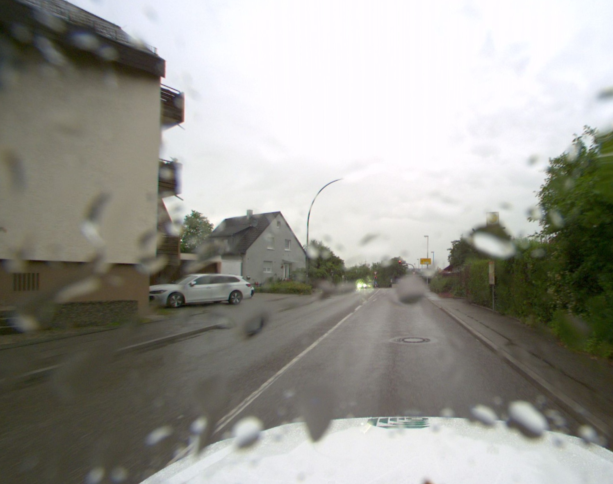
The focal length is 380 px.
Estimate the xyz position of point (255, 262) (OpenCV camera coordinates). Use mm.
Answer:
(-4941, 2299, 42441)

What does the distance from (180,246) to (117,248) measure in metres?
2.18

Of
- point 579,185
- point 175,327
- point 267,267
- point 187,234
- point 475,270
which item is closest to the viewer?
point 579,185

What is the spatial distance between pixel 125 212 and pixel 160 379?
9.19 m

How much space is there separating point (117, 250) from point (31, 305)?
10.1ft

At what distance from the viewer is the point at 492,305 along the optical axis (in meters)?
13.0

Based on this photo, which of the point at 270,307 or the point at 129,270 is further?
the point at 270,307

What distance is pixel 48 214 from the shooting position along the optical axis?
42.6 ft

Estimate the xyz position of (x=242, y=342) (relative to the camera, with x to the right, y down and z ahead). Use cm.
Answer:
(-143, 240, 946)

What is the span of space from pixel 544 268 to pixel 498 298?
4.67m

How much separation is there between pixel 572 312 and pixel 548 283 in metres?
1.21

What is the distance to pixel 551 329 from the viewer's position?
7401 millimetres

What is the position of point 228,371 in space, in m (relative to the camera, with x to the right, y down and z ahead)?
(-1.19, 2.11, 6.47)

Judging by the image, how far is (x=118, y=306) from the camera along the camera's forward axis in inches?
481

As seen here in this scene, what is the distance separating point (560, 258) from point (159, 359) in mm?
8411

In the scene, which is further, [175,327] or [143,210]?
[143,210]

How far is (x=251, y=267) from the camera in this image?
138ft

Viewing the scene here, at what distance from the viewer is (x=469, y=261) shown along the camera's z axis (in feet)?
60.4

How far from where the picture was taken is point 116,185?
14171 mm

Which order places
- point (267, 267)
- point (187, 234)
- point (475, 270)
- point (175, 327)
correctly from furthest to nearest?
1. point (187, 234)
2. point (267, 267)
3. point (475, 270)
4. point (175, 327)

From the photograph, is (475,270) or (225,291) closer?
(475,270)

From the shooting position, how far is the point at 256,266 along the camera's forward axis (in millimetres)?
42554

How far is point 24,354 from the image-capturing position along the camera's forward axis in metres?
8.22
